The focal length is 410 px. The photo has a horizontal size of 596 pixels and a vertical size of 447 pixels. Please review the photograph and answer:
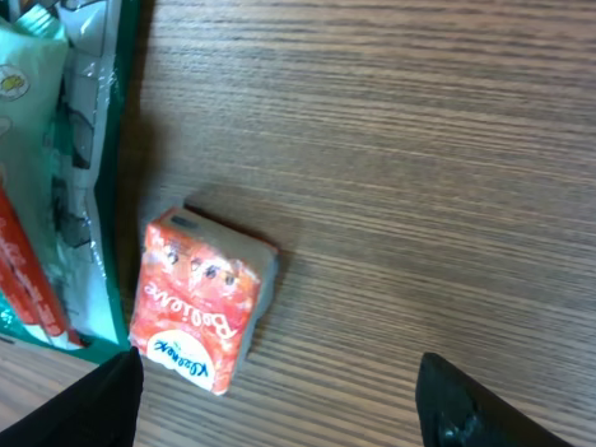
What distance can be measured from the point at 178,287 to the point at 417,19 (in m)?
0.133

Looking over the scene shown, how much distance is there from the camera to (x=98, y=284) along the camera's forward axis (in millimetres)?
201

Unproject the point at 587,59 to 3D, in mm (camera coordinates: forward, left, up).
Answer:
(129, -88, 50)

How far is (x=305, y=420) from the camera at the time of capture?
21.3 cm

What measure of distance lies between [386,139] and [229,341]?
103mm

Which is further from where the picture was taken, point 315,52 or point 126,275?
point 126,275

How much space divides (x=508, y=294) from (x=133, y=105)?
0.173 metres

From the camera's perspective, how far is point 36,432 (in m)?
0.057

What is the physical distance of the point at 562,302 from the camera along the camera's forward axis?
0.512 ft

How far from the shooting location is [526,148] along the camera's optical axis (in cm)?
14.2

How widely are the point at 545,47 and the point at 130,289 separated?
8.19 inches

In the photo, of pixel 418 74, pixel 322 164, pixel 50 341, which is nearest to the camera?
pixel 418 74

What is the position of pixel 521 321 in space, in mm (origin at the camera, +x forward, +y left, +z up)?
(163, -86, -38)

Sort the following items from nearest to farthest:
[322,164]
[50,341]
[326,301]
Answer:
[322,164]
[326,301]
[50,341]

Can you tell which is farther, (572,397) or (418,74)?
(572,397)

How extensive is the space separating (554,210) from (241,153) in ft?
0.387

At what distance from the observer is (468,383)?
0.253 feet

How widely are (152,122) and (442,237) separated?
13.1 cm

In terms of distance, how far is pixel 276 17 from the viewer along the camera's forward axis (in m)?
0.150

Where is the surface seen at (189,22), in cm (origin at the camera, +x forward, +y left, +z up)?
(15.9, 4.3, 7.9)

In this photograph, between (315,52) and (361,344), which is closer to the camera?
(315,52)

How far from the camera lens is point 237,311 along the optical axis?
16.6cm

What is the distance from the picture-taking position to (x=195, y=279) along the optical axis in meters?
0.165
